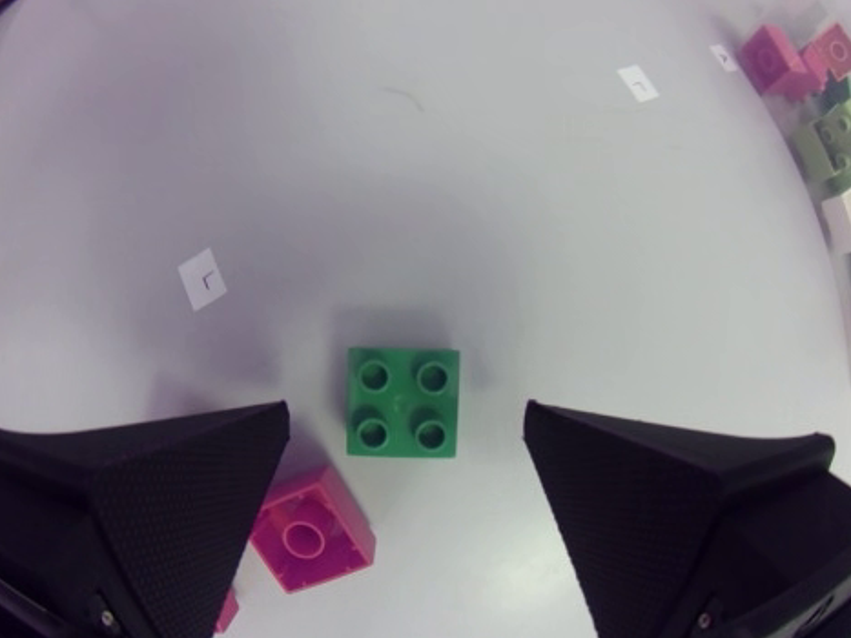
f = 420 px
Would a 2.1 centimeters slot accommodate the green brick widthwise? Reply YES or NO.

NO

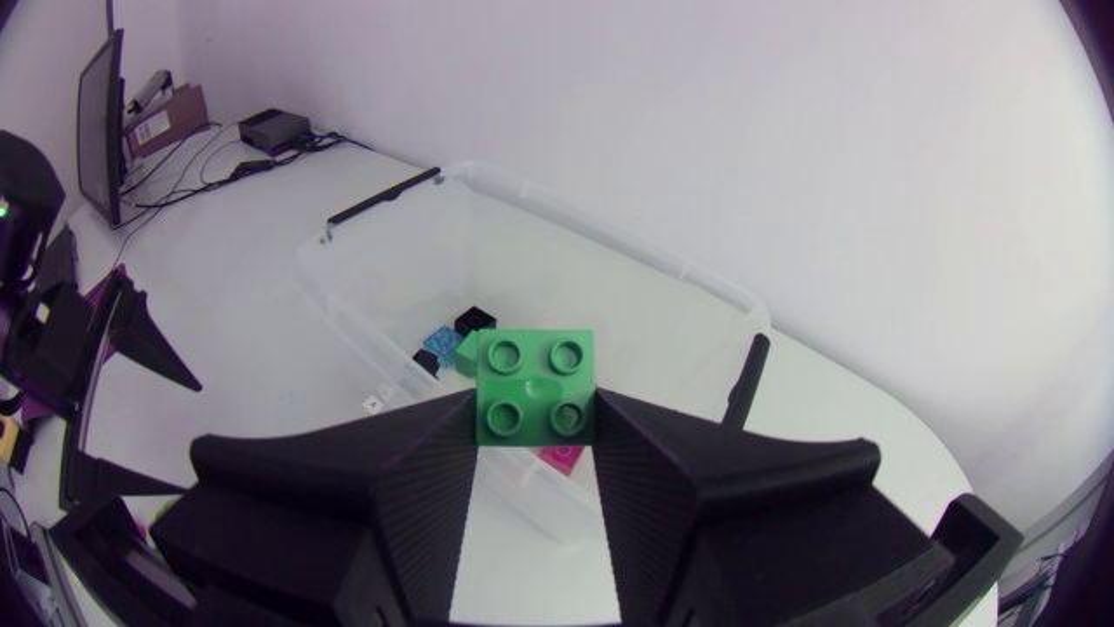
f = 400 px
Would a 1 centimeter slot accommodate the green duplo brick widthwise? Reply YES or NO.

NO

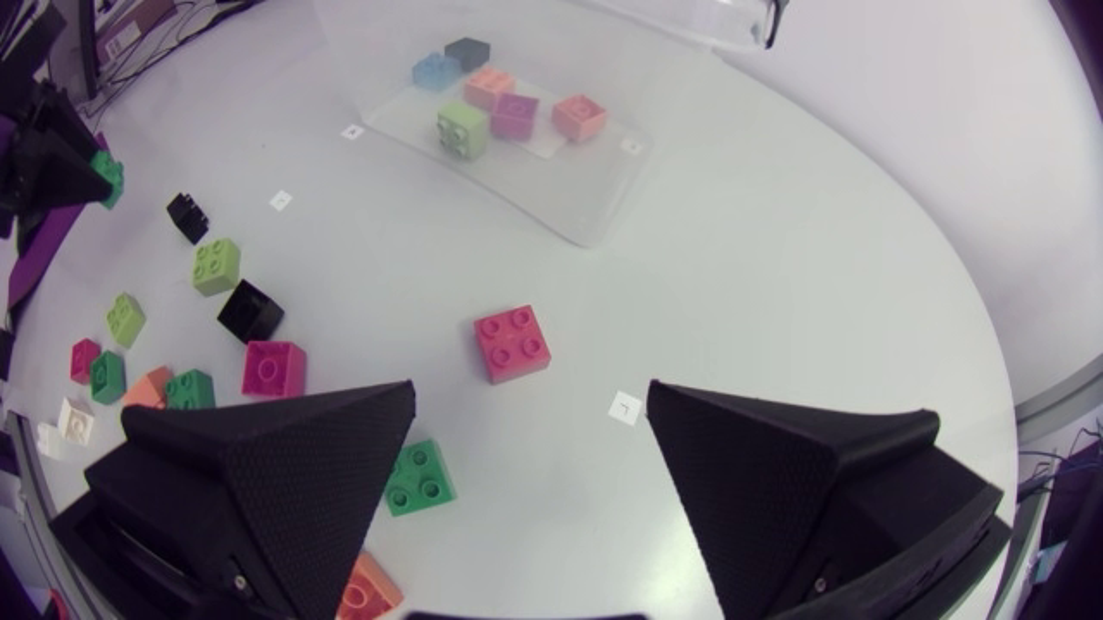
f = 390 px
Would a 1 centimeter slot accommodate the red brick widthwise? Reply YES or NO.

NO

